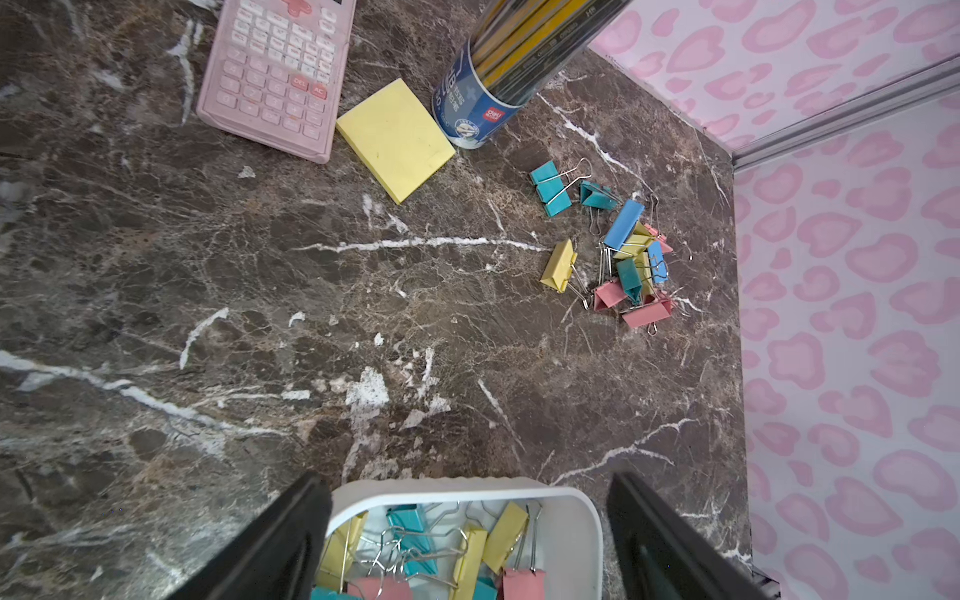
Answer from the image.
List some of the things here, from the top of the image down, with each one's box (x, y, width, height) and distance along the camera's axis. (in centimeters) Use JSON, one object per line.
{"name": "pink calculator", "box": [196, 0, 160, 164], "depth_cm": 23.8}
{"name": "yellow sticky note pad", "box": [336, 79, 119, 125], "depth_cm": 28.7}
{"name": "binder clip", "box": [530, 158, 62, 59], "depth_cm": 36.9}
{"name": "binder clip", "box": [580, 181, 38, 29], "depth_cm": 39.9}
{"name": "binder clip", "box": [604, 200, 40, 51], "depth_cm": 37.2}
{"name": "binder clip", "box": [613, 233, 41, 27], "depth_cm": 39.9}
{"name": "binder clip", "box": [540, 240, 38, 53], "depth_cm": 35.5}
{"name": "binder clip", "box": [645, 241, 23, 43], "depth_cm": 43.9}
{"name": "binder clip", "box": [617, 260, 35, 46], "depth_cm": 39.5}
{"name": "binder clip", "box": [594, 278, 34, 34], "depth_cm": 39.8}
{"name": "binder clip", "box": [621, 292, 53, 43], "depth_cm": 39.5}
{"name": "binder clip", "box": [482, 502, 46, 72], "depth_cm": 29.5}
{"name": "binder clip", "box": [386, 505, 52, 71], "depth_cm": 24.9}
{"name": "binder clip", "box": [315, 512, 53, 78], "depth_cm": 22.3}
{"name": "binder clip", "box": [448, 524, 40, 76], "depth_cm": 26.2}

